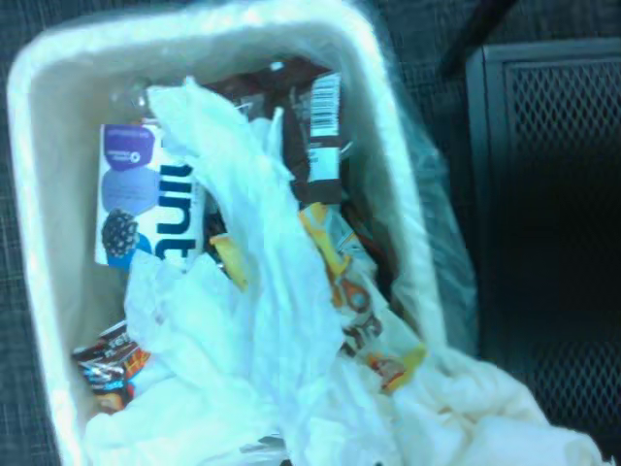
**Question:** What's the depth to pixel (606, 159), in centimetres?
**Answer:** It's roughly 52.8cm from the lens.

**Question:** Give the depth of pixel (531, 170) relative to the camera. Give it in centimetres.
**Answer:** 52.7cm from the camera.

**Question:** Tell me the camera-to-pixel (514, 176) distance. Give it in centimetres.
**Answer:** I'd estimate 52.6cm.

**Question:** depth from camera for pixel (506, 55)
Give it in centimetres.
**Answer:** It's 52.8cm away.

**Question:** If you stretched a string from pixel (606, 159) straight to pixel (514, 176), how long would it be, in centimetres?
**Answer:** Approximately 8.4cm.

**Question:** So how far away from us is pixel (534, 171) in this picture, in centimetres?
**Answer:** Close to 52.7cm.

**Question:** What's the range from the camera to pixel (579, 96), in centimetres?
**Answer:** I'd say 52.8cm.

